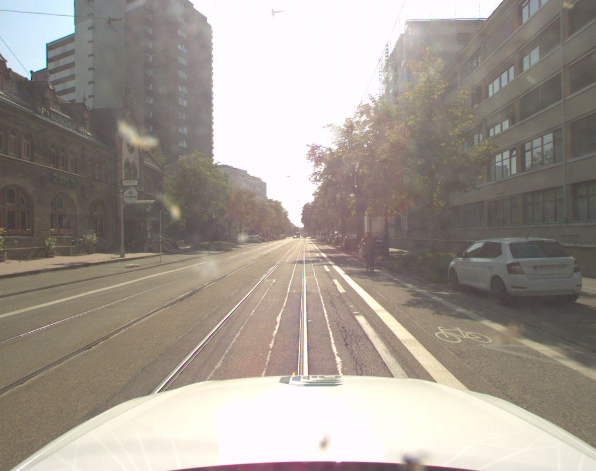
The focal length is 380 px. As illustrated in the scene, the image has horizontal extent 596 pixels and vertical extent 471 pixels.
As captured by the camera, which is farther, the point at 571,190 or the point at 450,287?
the point at 571,190

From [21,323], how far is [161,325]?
2.63 metres

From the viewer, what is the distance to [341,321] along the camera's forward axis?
6.59 m

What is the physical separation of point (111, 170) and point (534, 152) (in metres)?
33.2

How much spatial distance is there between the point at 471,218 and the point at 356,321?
128 ft

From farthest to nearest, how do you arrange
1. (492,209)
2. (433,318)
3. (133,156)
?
(492,209), (133,156), (433,318)

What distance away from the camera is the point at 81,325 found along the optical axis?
6.70m

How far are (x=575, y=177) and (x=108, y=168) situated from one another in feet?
109

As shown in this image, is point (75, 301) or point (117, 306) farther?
point (75, 301)

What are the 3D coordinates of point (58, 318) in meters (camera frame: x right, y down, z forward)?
(-4.56, 1.57, 7.36)

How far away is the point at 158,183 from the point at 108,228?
1135cm

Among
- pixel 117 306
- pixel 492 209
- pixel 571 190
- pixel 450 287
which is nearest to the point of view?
pixel 117 306

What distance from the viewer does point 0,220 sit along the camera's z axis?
768 inches

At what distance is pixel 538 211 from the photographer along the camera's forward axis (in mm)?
29608

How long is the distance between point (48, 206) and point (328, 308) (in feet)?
70.7

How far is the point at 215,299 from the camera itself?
29.5 feet

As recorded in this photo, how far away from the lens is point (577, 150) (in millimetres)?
24934

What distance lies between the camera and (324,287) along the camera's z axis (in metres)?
11.0

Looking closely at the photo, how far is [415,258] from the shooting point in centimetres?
1505

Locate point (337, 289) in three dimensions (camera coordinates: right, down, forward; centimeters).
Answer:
(110, 147, 1057)

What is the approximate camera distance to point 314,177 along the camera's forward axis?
152 feet

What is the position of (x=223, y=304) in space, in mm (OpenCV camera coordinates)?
(-1653, 1513, 8521)

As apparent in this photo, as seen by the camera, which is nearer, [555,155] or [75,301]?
[75,301]
